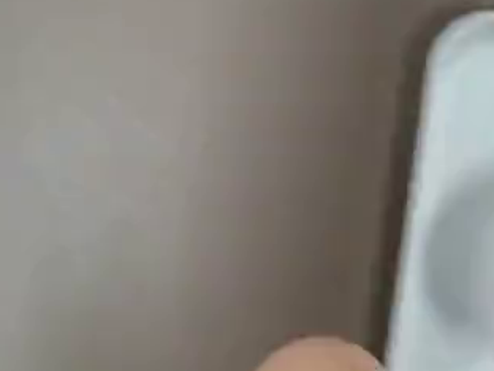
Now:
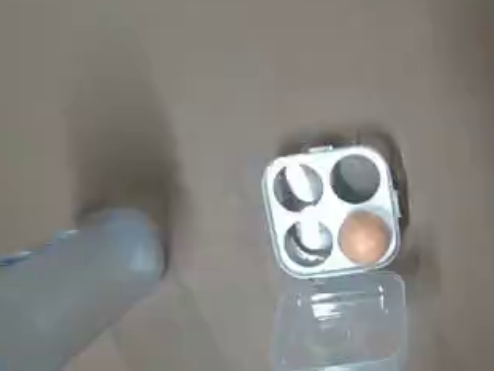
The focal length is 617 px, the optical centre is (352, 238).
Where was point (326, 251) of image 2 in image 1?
out of view
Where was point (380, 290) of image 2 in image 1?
out of view
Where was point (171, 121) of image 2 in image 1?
out of view
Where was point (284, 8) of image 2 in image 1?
out of view
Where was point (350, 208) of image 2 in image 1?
out of view
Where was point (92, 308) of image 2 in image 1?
out of view
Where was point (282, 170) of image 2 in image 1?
out of view
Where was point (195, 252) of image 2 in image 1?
out of view
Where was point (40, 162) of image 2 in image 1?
out of view
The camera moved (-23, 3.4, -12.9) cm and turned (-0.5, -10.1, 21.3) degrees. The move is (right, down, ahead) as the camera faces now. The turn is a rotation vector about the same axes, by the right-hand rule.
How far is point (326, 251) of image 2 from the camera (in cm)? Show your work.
Same point in image 1: out of view, so can't triangulate
Depth ≈ 51.8 cm
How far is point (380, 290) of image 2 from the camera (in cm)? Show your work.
Same point in image 1: out of view, so can't triangulate
Depth ≈ 49.9 cm
